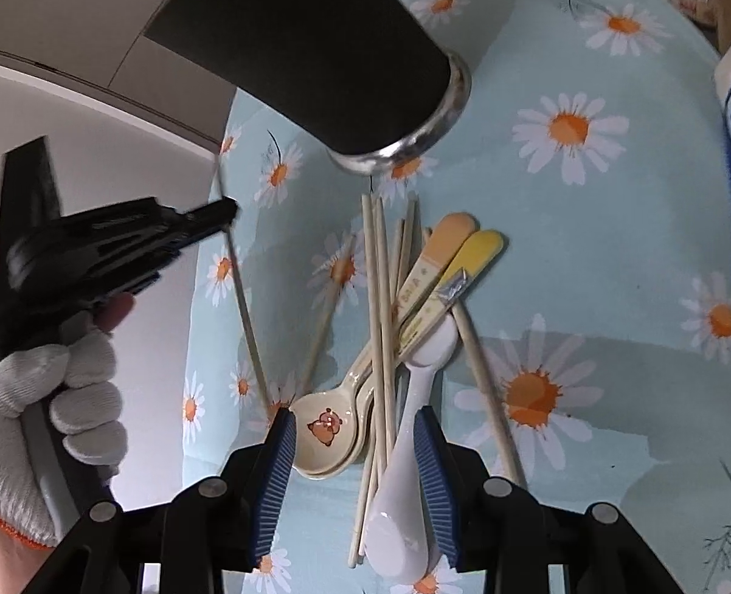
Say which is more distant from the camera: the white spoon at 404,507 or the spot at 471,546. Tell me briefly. The white spoon at 404,507.
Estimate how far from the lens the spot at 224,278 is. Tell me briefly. About 319 millimeters from the camera.
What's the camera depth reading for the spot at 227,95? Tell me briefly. Roughly 1298 millimeters.
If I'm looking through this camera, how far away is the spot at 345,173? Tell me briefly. It's about 251 millimeters away.
